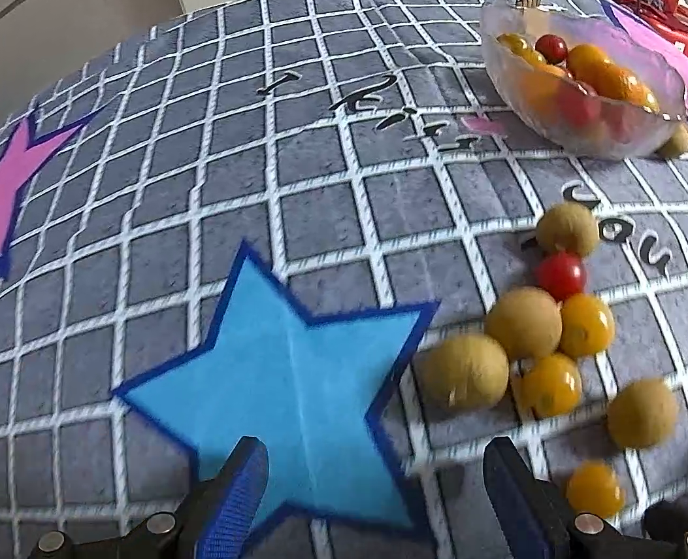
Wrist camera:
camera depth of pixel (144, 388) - 15 centimeters
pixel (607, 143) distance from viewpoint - 17 centimeters
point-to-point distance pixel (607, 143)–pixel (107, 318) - 26 centimeters
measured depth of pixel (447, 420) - 13 centimeters
